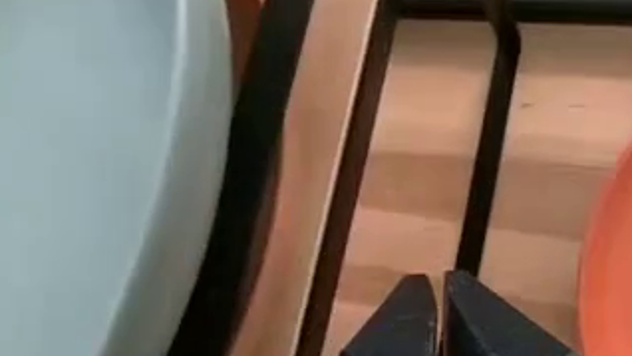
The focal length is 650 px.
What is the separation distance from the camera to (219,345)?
114 millimetres

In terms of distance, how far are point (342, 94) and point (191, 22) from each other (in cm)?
3.9

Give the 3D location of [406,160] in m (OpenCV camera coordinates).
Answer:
(0.043, -0.008, 0.302)

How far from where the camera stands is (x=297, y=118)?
136mm

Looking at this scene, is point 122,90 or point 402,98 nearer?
point 122,90

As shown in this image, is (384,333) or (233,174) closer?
(384,333)

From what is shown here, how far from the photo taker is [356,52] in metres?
0.138

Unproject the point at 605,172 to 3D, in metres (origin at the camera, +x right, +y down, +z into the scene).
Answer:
(0.121, -0.003, 0.260)

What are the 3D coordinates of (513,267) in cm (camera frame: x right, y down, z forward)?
(8.4, 3.8, 26.7)

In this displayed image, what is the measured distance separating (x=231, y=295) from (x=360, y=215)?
19.1cm

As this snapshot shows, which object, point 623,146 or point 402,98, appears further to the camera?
point 402,98

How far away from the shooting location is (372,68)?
0.478 ft

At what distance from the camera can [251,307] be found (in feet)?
0.418

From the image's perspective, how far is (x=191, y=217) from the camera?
10.9 centimetres

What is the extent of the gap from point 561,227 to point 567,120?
0.048 metres

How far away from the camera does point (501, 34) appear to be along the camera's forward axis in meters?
0.286

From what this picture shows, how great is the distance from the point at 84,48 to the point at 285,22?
2.52 inches

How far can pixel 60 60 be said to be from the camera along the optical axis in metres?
0.169

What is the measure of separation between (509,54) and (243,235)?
0.692 ft

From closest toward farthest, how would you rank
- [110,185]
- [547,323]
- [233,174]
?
[233,174] → [110,185] → [547,323]

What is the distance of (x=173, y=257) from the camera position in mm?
107

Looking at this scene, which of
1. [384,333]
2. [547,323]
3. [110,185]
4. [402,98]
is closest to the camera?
[384,333]
